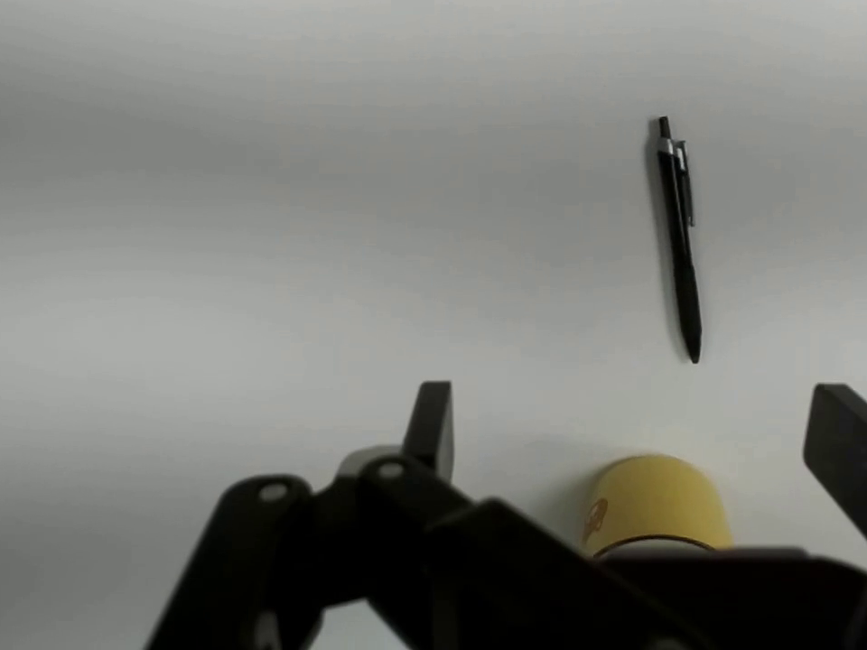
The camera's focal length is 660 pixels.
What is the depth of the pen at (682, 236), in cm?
36.6
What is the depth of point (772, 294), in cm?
36.5
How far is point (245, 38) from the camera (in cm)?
35.2
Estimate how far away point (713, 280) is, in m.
0.37
